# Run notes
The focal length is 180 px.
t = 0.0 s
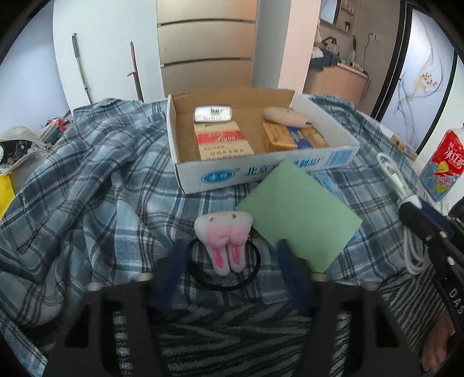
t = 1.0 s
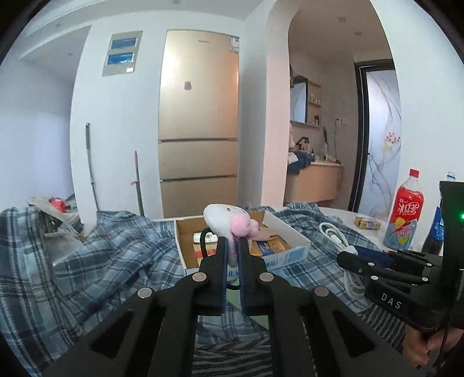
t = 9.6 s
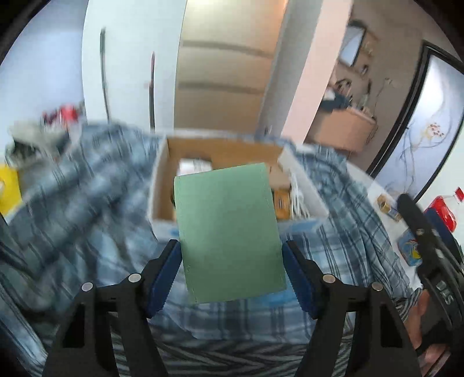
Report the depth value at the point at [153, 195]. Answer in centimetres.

I'd estimate 19.9cm.

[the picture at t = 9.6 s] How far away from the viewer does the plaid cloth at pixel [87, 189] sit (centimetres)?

It's 20.2cm away.

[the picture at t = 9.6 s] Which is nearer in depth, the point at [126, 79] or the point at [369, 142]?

That's the point at [126, 79].

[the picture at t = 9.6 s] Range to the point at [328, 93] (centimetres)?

The depth is 105.4cm.

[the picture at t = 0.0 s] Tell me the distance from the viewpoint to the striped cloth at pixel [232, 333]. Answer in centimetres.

8.4cm from the camera.

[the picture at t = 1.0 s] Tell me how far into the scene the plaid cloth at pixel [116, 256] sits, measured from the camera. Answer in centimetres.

The depth is 27.1cm.

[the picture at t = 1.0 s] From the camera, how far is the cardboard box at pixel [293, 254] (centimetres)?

It's roughly 30.4cm from the lens.

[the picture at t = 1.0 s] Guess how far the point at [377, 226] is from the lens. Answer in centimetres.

42.8cm from the camera.

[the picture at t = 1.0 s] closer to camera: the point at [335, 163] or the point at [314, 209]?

The point at [314, 209] is in front.

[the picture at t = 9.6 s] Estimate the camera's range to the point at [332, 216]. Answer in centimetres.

Depth: 29.4cm.

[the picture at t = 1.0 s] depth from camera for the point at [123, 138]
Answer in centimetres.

Somewhere near 130.1cm.

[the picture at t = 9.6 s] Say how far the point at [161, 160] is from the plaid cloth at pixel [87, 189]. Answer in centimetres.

Close to 12.8cm.

